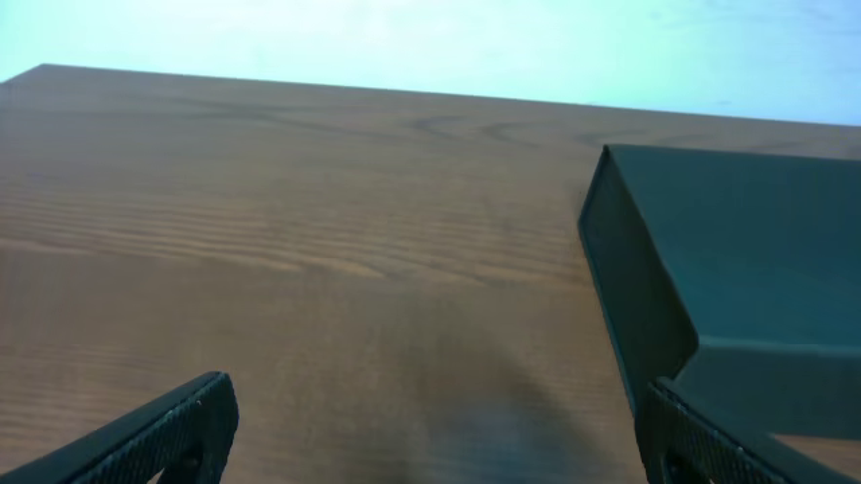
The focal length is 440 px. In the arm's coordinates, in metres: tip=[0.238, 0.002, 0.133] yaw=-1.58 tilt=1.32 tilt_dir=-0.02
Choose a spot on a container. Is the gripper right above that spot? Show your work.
Container: at (754, 242)
Where the gripper would land: below the image
Offset right in the image ~ 0.189 m
Offset up in the image ~ 0.141 m
Image right, in the arm's axes = (cos(yaw), sin(yaw)) = (cos(-1.58), sin(-1.58)) = (-0.009, -1.000)
Image up, in the arm's axes = (-sin(yaw), cos(yaw)) = (1.000, -0.009)
Move = offset right * image right + offset up * image up = 0.189 * (-0.009, -1.000) + 0.141 * (1.000, -0.009) = (0.139, -0.190) m
Goal = tip + move = (0.238, 0.002) + (0.139, -0.190) = (0.377, -0.188) m
Distance to move = sqrt(0.139**2 + (-0.190)**2) = 0.235 m
Lined up (within 0.02 m)? 0.235 >= 0.02, so no
